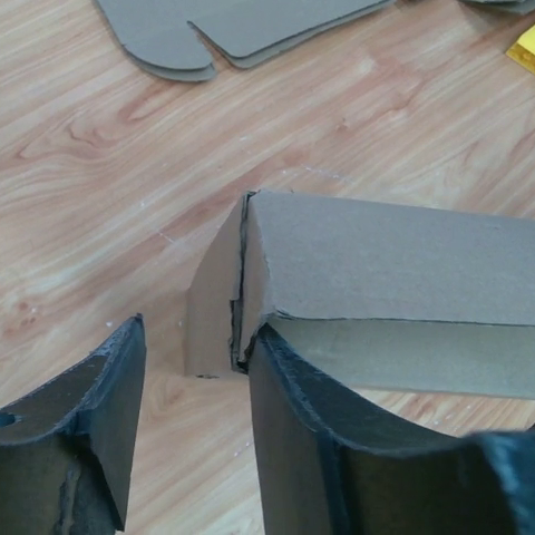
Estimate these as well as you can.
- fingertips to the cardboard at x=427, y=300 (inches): 2.7
